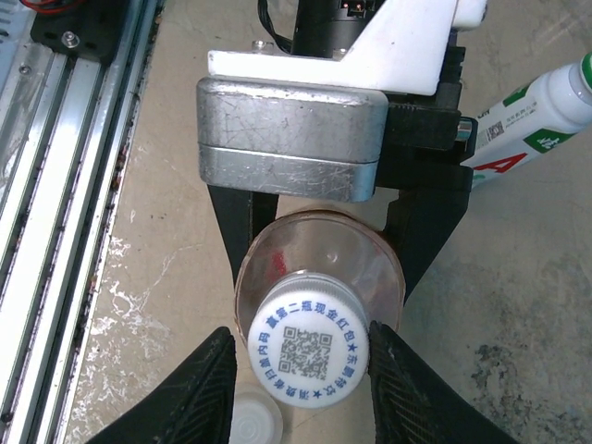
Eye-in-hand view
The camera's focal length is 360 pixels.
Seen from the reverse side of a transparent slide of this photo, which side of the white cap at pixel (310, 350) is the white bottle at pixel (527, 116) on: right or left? left
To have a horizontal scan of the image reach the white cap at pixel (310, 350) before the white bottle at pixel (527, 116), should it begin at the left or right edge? left
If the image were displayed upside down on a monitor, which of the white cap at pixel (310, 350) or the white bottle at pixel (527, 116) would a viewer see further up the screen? the white cap
